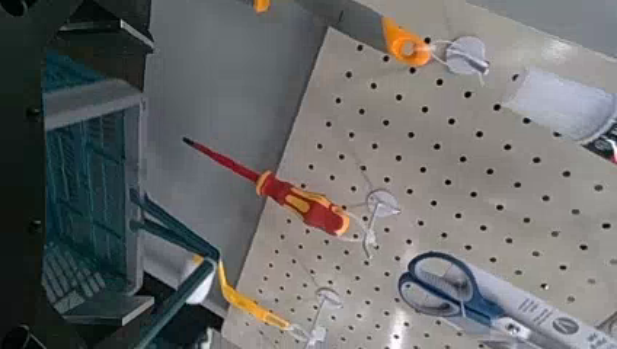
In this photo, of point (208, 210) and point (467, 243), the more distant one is point (208, 210).
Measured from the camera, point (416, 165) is thirty-four centimetres away.
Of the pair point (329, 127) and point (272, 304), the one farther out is point (272, 304).
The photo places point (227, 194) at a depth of forty-nine centimetres.
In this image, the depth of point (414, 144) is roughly thirty-three centimetres.
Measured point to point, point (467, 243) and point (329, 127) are twenty centimetres apart.
